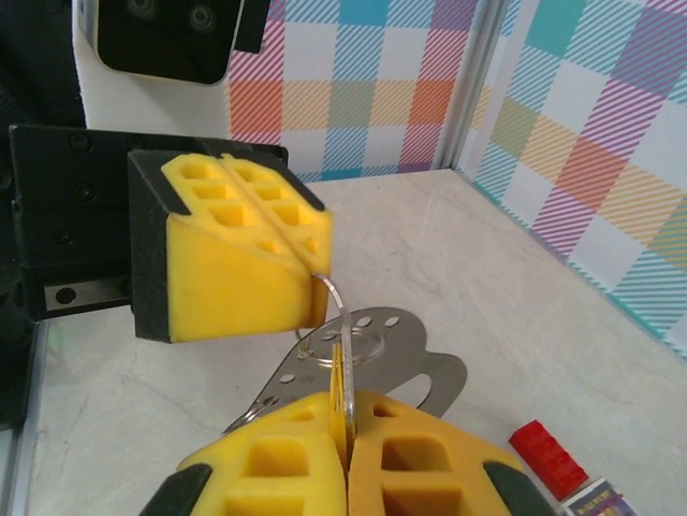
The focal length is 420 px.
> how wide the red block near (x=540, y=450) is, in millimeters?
34 millimeters.
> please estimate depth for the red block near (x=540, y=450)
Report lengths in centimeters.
39.2 centimeters.
